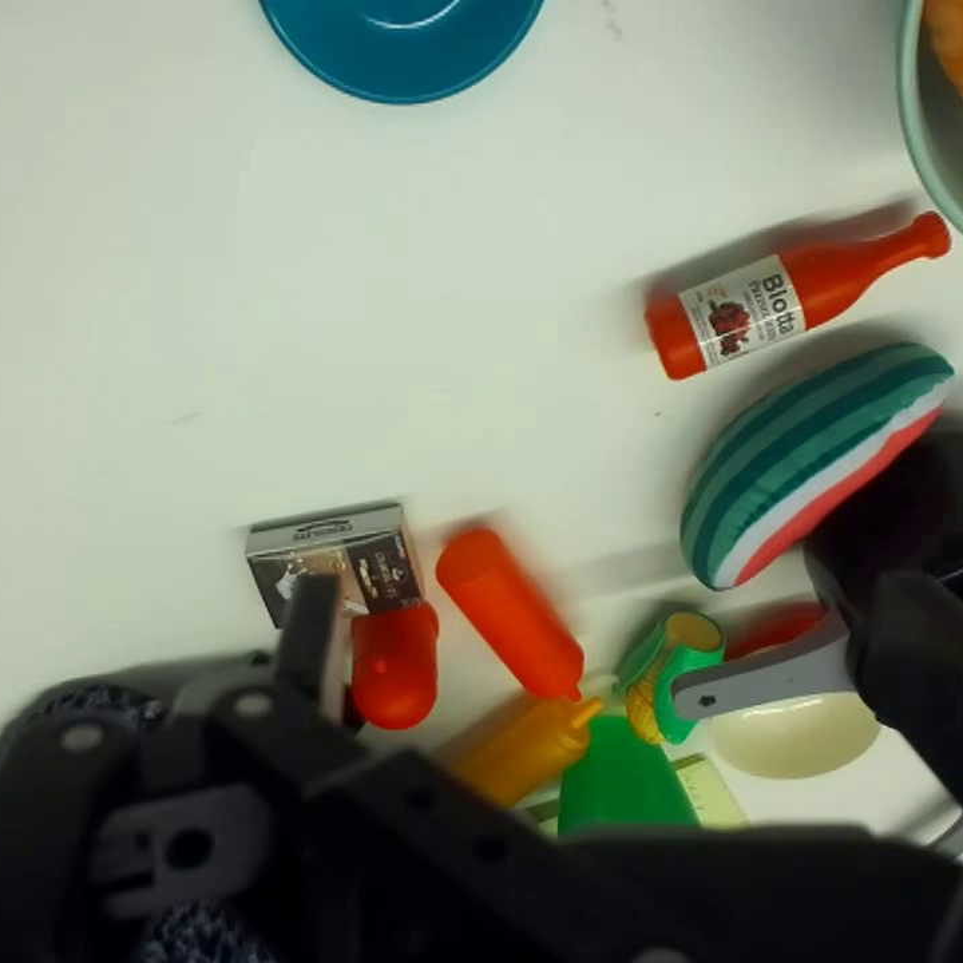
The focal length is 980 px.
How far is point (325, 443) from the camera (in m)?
0.438
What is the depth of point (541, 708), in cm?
51.0
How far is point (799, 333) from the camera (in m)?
0.375
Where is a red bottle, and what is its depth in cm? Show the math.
Location: (773, 298)
Edge pixels: (787, 251), (815, 326)
Size in pixels = sqrt((815 - 787)^2 + (326 - 251)^2) = 80 px
Actual size: about 3.0 cm
Distance = focal length * actual size / size in pixels = 980 * 3.0 / 80 = 36.8 cm
